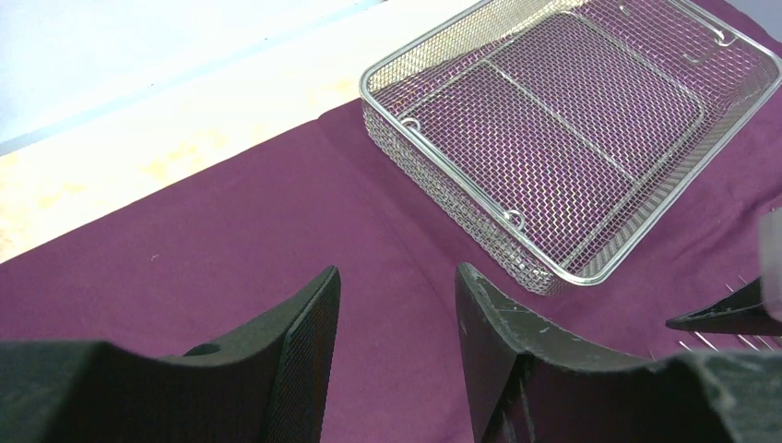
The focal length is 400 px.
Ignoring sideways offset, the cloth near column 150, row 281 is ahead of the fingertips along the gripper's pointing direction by 87 millimetres.
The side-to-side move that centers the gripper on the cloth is 199 millimetres to the left.
